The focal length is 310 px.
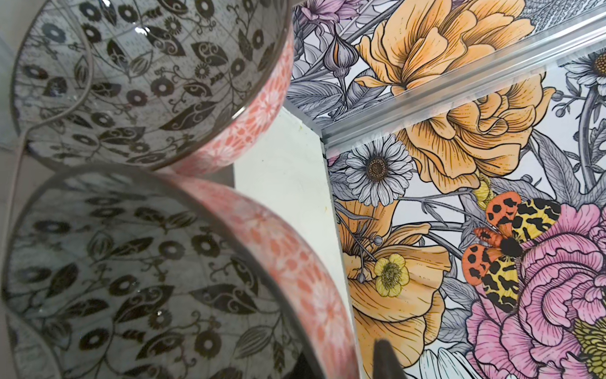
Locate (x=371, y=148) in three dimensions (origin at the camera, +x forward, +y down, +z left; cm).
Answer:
(53.3, -6.7, -12.5)

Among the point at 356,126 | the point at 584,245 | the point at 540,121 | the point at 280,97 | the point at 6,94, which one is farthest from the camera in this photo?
the point at 356,126

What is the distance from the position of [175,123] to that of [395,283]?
40.2 centimetres

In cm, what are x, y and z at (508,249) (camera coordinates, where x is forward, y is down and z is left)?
(39.3, 7.9, -28.9)

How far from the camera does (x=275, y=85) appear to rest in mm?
115

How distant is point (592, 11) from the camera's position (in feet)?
1.180

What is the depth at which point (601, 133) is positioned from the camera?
0.358 metres

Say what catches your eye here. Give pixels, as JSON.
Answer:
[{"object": "floral bowl", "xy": [130, 296]}]

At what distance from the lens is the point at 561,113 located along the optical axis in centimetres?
38.6

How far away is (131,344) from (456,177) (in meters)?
0.447

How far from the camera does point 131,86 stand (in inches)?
6.81

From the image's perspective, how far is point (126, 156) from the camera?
151 mm

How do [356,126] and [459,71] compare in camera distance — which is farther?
[356,126]

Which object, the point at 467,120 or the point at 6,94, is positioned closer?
the point at 6,94

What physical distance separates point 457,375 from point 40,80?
49.9cm

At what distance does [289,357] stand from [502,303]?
401 mm

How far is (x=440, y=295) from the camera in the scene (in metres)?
0.430

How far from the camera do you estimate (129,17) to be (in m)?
0.168
